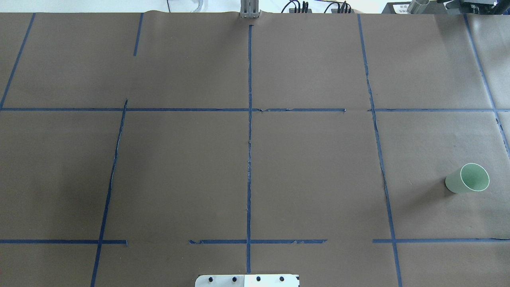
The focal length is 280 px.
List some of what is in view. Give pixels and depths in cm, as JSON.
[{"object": "aluminium frame post", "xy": [249, 8], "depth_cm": 99.0}, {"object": "small metal cup", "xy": [416, 7], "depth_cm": 107.4}]
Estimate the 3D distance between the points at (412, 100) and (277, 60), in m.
0.472
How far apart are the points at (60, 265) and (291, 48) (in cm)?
95.6
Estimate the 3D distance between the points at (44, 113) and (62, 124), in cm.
8.5
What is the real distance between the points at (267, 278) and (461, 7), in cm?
132.4
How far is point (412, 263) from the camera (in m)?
0.740
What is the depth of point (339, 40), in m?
0.999
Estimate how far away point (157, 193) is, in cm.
79.7
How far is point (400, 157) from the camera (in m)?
0.845
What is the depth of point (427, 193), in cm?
80.9
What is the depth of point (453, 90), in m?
0.931
